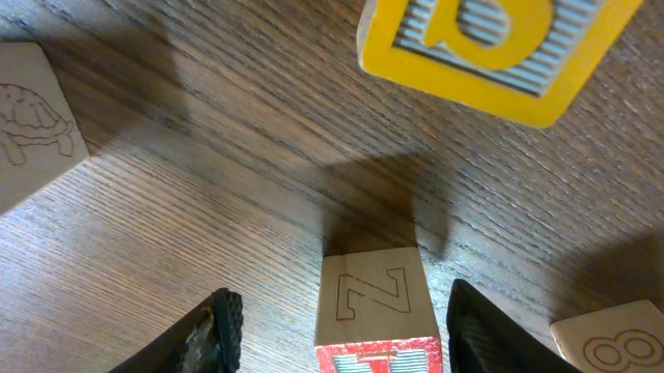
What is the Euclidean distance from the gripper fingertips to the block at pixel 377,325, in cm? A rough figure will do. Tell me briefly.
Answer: Distance from the fingertips to the block at pixel 377,325: 2cm.
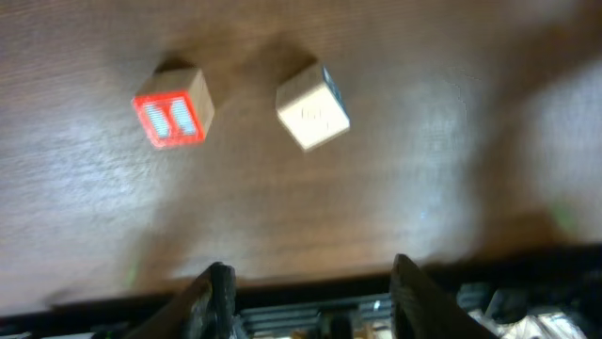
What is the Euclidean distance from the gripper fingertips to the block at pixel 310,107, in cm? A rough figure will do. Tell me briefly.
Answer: Distance from the fingertips to the block at pixel 310,107: 9cm.
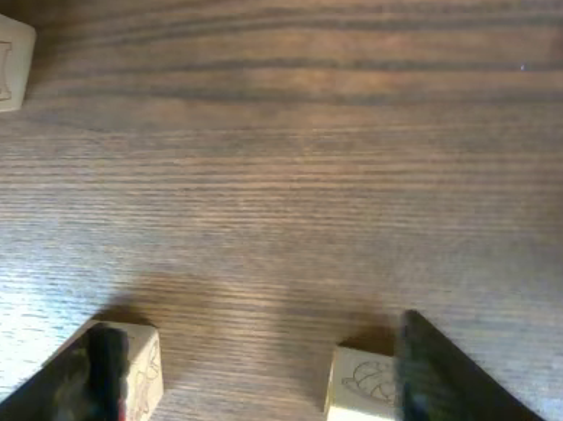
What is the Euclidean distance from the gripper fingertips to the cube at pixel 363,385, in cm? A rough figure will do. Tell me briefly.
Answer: Distance from the fingertips to the cube at pixel 363,385: 7cm.
